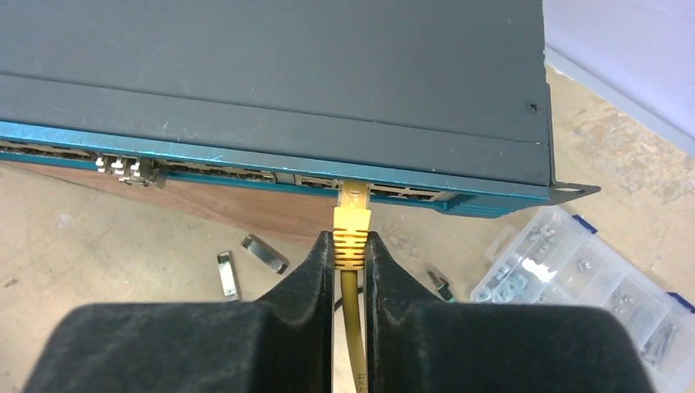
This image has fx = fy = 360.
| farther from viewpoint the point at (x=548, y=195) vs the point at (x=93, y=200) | the point at (x=93, y=200) |
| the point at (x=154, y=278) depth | 402mm |
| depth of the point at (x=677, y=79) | 403mm |
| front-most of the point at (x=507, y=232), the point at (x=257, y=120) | the point at (x=257, y=120) |
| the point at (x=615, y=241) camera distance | 401mm |
